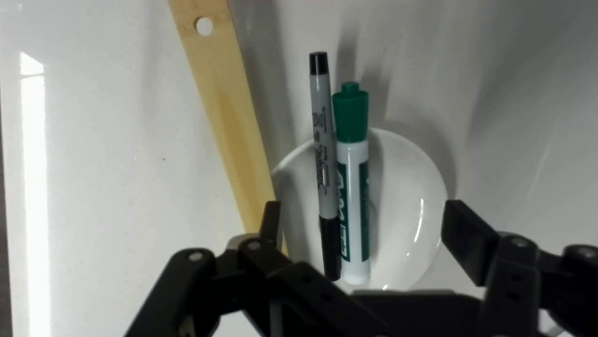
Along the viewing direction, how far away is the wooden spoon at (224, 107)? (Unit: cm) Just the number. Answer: 16.2
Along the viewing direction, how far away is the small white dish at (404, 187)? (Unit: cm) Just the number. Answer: 21.9
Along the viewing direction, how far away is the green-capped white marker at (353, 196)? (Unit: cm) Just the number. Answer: 19.5
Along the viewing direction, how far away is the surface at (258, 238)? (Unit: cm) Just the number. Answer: 12.0
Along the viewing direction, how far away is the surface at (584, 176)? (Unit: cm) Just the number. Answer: 24.2
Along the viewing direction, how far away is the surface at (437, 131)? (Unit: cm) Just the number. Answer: 21.7
